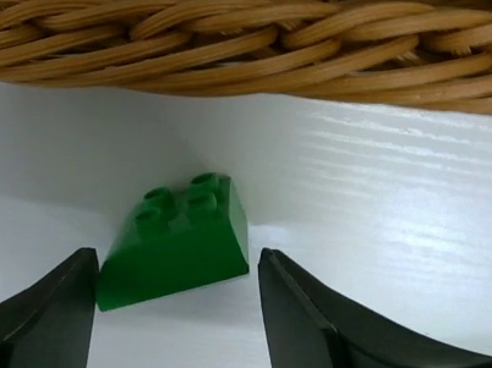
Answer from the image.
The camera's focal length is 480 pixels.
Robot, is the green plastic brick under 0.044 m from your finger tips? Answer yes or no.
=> Yes.
